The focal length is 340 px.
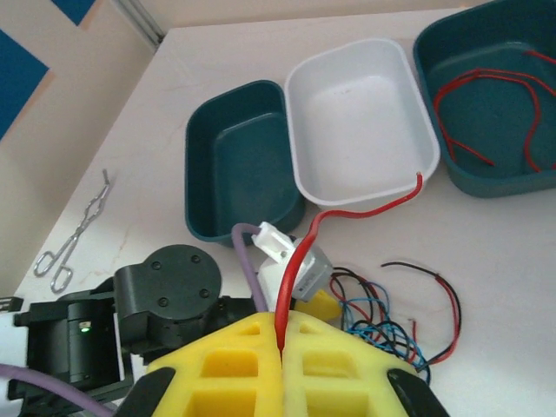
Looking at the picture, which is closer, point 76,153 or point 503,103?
point 503,103

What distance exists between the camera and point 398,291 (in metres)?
0.38

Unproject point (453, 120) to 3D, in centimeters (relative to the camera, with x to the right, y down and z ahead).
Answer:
(22.8, -11.4, 43.8)

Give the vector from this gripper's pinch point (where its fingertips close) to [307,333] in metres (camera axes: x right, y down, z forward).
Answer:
(0.006, -0.004, -0.013)

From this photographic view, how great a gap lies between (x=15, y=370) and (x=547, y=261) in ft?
1.50

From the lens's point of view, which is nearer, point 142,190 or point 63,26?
point 142,190

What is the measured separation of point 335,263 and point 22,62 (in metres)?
0.66

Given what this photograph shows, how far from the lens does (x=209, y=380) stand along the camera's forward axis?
61mm

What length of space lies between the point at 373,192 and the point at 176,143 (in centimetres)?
37.0

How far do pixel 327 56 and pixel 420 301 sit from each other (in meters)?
0.35

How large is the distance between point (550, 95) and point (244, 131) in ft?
1.36

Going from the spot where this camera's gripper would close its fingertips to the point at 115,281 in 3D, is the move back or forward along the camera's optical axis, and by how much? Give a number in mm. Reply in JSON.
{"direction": "forward", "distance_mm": 126}

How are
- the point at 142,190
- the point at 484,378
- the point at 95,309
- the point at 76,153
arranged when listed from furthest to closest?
the point at 76,153 > the point at 142,190 > the point at 484,378 > the point at 95,309

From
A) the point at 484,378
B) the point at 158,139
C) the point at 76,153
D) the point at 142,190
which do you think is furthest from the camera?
the point at 76,153

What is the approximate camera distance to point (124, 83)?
31.64 inches

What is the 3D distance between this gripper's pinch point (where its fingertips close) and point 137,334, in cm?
17.1

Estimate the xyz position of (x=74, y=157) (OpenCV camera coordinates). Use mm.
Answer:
(-436, -110, 732)

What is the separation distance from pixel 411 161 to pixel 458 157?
5.4cm

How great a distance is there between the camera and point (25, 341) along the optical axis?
0.750 feet

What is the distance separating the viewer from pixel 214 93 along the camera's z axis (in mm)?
641

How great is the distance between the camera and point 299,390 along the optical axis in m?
0.06

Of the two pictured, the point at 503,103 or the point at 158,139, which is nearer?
the point at 503,103

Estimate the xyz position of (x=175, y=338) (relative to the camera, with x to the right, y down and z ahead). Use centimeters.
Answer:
(-6.9, 8.9, 23.3)

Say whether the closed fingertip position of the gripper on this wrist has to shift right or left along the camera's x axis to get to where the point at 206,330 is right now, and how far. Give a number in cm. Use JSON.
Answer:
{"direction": "left", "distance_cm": 5.2}

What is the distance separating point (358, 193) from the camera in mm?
446

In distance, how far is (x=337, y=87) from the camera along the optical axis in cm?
52.4

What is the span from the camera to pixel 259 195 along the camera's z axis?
0.50 m
